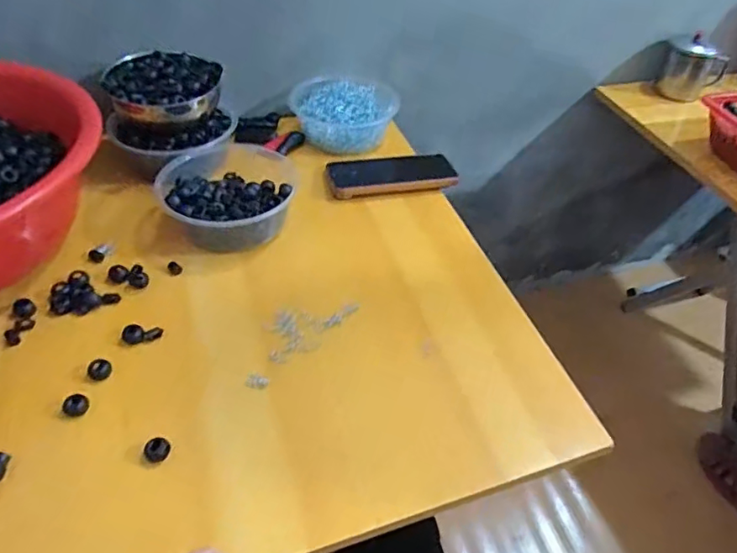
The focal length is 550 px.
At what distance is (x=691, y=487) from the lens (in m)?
0.957

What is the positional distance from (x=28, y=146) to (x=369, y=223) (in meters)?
0.370

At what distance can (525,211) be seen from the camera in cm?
110.1

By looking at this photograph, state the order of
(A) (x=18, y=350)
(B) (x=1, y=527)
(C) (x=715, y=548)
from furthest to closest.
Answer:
(C) (x=715, y=548), (A) (x=18, y=350), (B) (x=1, y=527)

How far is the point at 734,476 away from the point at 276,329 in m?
0.876

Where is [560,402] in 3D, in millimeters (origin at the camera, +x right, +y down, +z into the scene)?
(167, 109, 467)

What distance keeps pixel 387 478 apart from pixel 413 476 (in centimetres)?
2.0

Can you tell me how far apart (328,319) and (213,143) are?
280 mm

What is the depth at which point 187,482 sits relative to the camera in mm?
419

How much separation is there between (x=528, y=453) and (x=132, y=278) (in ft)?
1.325

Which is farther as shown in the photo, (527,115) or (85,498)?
(527,115)

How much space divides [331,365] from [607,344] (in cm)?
91.8

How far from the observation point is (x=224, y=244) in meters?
0.603

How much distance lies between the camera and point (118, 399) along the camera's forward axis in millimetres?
463

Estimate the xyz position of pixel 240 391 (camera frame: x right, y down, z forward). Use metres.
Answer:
(-0.106, 0.096, 0.477)

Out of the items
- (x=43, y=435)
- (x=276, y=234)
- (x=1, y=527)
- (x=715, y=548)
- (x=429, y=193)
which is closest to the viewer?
(x=1, y=527)

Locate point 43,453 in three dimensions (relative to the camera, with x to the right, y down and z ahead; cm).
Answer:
(-23.9, 13.1, 43.2)

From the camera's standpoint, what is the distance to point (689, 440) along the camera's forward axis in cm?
101.3

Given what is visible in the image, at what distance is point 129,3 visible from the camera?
0.696m

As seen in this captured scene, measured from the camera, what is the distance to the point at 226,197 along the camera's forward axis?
1.981 ft

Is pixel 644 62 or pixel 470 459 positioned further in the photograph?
pixel 644 62

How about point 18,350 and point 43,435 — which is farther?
point 18,350

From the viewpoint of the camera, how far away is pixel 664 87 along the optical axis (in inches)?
36.64
